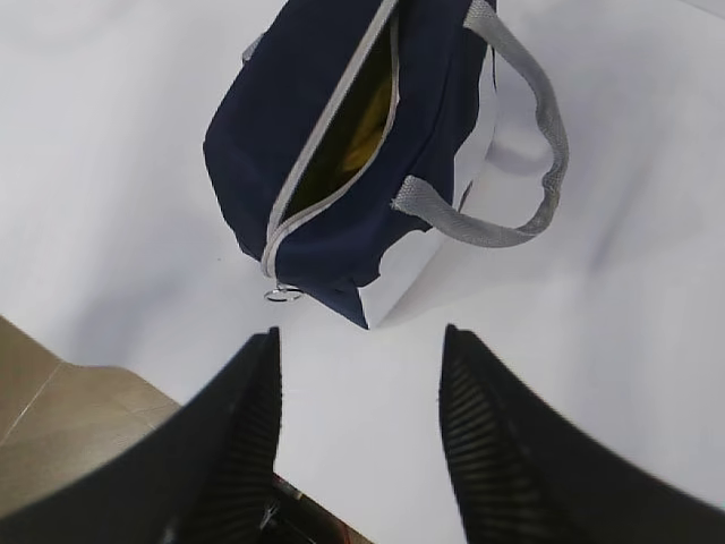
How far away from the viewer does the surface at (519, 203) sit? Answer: 50.2 centimeters
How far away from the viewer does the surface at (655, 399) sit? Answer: 45.1 centimeters
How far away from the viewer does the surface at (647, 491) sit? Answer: 6.6 centimeters
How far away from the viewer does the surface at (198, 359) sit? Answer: 48.0 centimeters
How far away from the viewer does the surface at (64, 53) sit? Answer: 57.5 centimeters
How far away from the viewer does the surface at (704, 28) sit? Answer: 53.7 centimeters
